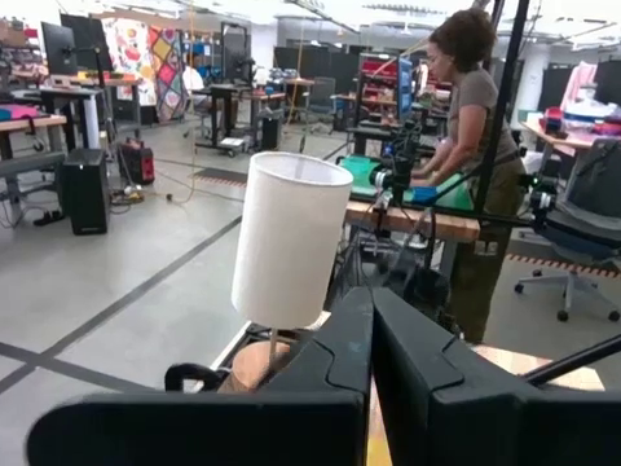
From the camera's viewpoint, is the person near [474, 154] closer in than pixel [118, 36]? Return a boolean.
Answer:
True
